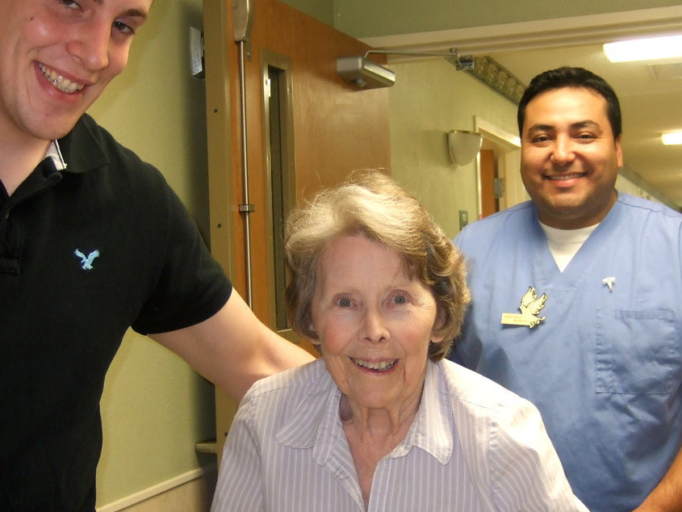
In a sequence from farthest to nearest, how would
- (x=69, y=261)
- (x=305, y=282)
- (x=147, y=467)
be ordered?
(x=147, y=467), (x=305, y=282), (x=69, y=261)

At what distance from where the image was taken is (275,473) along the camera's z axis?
1.33 meters

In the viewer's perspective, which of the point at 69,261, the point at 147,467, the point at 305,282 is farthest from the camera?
the point at 147,467

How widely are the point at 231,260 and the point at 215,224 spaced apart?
11 centimetres

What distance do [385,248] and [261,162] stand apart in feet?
4.15

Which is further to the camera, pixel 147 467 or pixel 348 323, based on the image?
pixel 147 467

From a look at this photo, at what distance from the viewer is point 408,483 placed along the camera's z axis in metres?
1.28

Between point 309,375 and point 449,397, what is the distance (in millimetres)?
230

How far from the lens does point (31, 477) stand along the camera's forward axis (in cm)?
111

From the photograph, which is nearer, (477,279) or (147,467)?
(477,279)

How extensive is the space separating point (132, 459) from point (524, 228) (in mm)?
1162

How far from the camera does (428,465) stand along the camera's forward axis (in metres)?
1.29

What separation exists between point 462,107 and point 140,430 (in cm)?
354

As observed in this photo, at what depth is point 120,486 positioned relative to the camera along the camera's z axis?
7.30 ft

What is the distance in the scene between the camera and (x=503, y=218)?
200 cm

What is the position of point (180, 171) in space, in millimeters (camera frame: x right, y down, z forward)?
(-458, -241, 2480)

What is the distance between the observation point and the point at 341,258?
1.34 meters

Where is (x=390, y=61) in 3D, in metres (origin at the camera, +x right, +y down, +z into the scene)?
(0.21, -0.81, 3.65)

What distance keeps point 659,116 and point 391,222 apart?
22.2ft

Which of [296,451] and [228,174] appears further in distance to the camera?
[228,174]

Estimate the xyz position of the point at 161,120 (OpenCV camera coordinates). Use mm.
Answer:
(-496, -372, 2389)

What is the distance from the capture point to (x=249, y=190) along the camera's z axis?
2439 millimetres

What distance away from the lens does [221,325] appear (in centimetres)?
147
